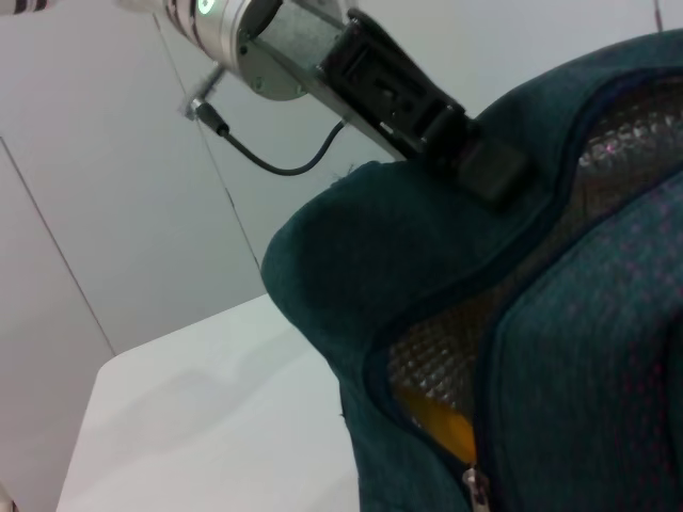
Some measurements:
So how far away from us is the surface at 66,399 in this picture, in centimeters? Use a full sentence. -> The range from the camera to the surface at 66,399 is 144.7 centimeters.
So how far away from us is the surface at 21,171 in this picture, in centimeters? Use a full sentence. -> The range from the camera to the surface at 21,171 is 126.0 centimeters.
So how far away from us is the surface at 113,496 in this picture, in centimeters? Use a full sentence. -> The range from the camera to the surface at 113,496 is 43.8 centimeters.
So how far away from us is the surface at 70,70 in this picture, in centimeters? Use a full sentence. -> The range from the camera to the surface at 70,70 is 121.0 centimeters.
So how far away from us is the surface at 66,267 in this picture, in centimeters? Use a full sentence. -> The range from the camera to the surface at 66,267 is 133.8 centimeters.
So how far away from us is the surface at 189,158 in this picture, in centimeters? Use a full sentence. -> The range from the camera to the surface at 189,158 is 129.2 centimeters.
